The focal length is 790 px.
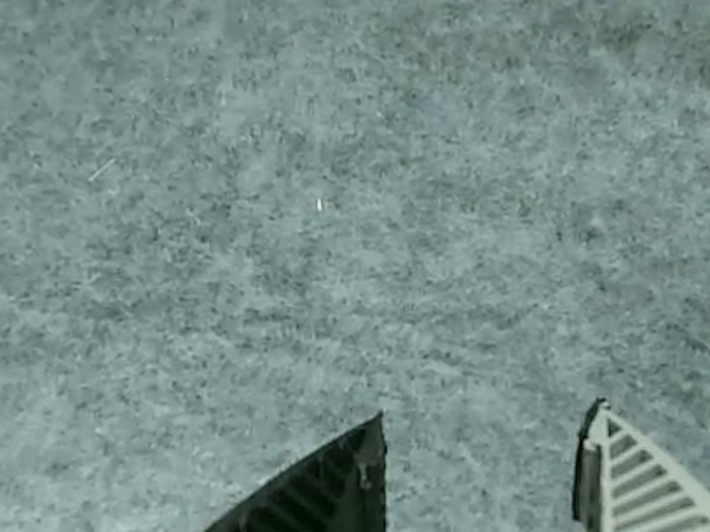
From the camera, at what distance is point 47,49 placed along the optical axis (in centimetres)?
16.7

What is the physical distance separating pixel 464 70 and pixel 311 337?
0.062 m

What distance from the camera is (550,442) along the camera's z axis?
0.491ft

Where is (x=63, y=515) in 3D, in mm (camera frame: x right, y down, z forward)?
(-56, 48, 154)

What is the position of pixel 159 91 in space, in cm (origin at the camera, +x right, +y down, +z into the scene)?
(-3.8, -3.4, 16.4)

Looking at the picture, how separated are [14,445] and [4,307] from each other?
0.088 feet

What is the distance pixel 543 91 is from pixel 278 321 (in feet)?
0.231

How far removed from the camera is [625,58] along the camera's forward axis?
0.159 metres

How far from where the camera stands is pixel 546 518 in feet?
0.485

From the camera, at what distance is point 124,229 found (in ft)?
0.528

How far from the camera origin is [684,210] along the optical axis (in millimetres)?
154

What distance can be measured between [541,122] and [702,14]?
40mm

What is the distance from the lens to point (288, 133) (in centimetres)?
16.1

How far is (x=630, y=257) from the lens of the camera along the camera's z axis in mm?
154

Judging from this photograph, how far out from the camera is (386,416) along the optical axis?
152 mm

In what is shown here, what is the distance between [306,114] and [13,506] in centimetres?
9.5

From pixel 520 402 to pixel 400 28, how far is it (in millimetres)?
79

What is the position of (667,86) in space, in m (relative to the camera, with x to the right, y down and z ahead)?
(0.063, -0.036, 0.158)
